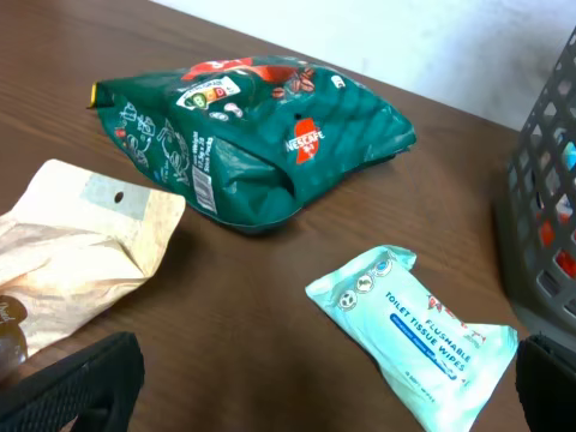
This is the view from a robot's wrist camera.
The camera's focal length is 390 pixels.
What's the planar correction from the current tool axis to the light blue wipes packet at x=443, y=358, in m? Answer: right by 0.066 m; down by 0.096 m
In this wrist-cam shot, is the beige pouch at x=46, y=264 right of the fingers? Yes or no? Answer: no
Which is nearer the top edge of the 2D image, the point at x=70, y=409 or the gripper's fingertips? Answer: the gripper's fingertips
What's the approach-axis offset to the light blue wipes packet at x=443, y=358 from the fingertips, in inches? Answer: 3.6 in
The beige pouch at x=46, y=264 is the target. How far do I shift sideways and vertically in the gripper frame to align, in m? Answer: left by 0.139 m; down by 0.033 m
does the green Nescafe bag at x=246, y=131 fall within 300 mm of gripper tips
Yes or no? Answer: yes
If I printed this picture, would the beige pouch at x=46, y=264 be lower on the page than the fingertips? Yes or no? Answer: no
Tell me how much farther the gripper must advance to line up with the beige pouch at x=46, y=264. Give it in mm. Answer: 90 mm
